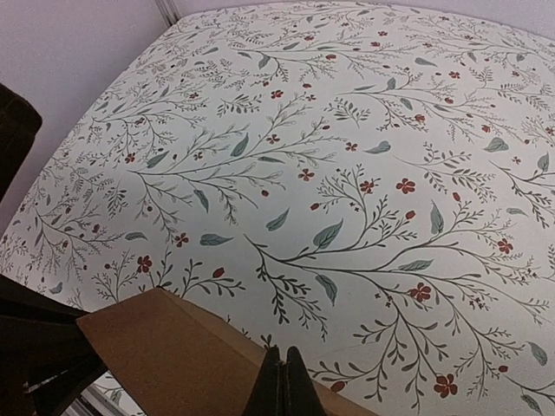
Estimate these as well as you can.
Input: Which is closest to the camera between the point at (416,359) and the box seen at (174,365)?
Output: The box seen at (174,365).
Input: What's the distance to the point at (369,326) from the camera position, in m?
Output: Approx. 0.195 meters.
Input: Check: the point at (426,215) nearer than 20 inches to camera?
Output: Yes.
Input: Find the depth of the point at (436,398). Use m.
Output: Approx. 0.155 meters.
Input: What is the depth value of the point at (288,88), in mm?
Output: Approx. 353 millimeters.
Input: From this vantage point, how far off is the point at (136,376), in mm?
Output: Approx. 97 millimeters.
